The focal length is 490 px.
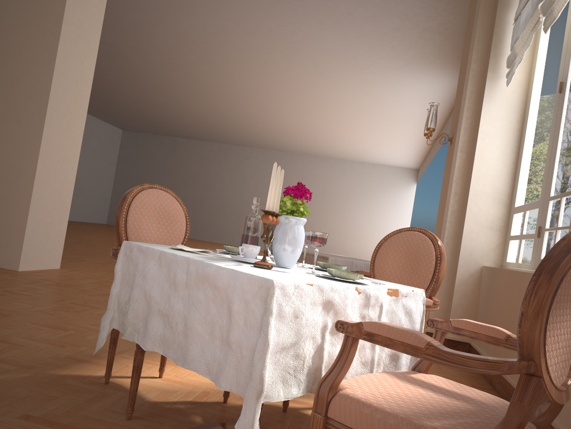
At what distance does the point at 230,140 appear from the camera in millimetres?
18997

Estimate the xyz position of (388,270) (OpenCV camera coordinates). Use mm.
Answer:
(508, 243, 2430)

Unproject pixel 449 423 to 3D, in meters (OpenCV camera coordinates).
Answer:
(0.37, 0.46, 1.11)

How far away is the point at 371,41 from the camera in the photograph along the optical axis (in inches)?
306

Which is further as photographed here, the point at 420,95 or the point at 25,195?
the point at 420,95

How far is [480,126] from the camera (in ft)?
14.0

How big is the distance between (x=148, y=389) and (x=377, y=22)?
6357 mm

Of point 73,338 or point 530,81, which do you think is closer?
point 73,338

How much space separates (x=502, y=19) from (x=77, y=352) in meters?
4.19

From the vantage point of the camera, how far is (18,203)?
16.3 feet

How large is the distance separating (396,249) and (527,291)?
1427 mm

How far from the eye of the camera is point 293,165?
765 inches

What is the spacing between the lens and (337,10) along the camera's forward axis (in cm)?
693

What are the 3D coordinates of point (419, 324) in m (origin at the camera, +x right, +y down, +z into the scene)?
(0.47, 0.37, 1.74)

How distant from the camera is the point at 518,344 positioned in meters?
1.02

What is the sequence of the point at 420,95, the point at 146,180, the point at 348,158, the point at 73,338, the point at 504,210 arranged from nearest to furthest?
the point at 73,338 → the point at 504,210 → the point at 420,95 → the point at 348,158 → the point at 146,180

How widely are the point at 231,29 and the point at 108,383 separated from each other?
7.17 meters

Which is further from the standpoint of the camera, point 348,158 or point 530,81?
point 348,158

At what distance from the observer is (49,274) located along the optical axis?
503cm

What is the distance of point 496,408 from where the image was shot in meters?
1.30

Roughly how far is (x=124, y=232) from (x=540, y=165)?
295 cm

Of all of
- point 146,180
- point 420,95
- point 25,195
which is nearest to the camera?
point 25,195

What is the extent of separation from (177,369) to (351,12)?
19.3 ft
